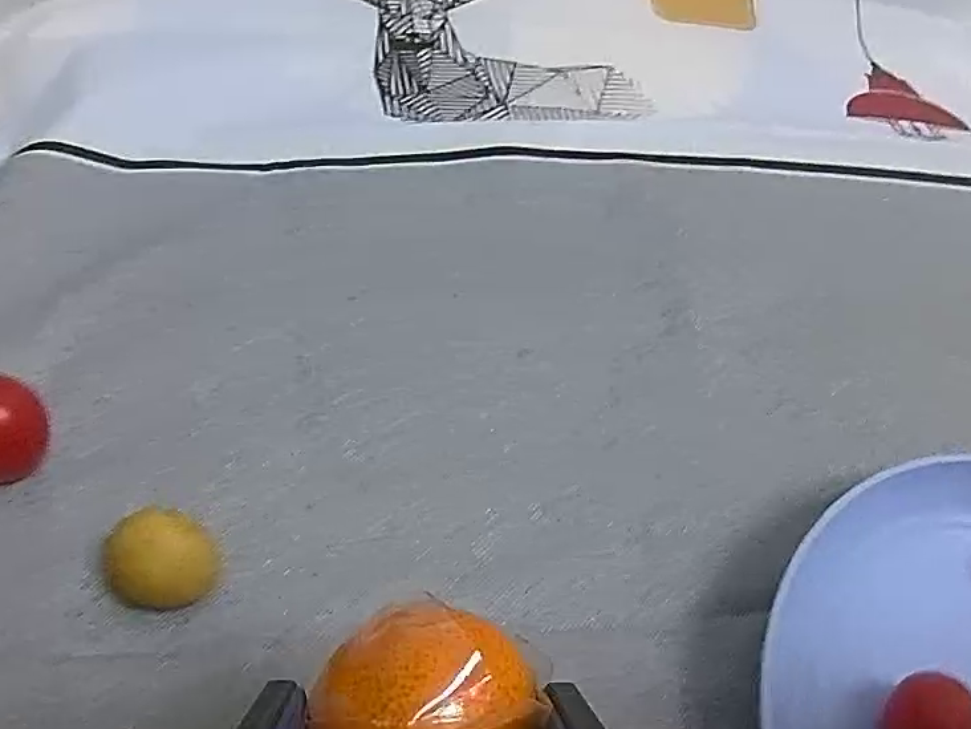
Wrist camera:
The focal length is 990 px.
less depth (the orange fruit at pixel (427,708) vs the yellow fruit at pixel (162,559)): the orange fruit
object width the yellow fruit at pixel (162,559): 29 millimetres
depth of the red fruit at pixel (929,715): 237 millimetres
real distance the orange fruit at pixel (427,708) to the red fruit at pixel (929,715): 168 millimetres
